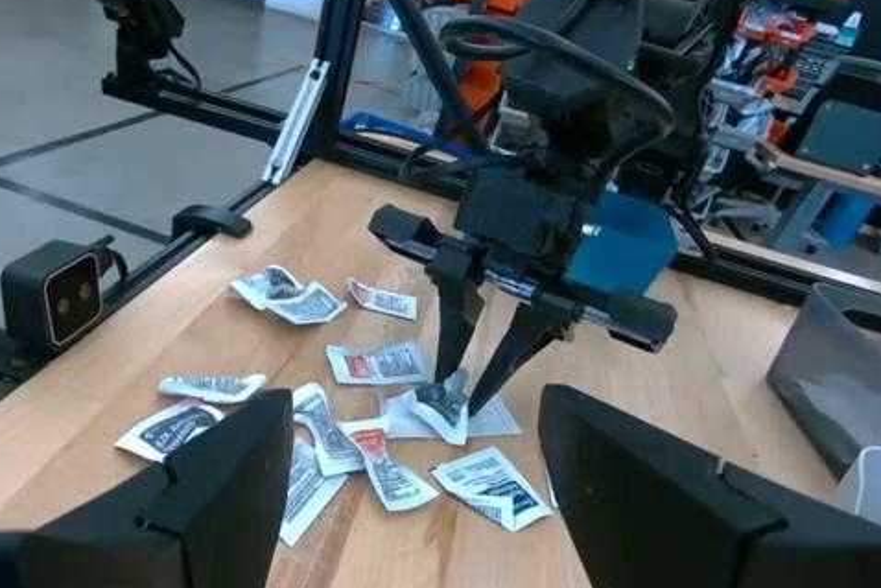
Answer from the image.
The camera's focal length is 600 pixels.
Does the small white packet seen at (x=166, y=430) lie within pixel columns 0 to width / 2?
Yes

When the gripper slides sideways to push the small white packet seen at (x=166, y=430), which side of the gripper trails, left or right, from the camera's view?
Right

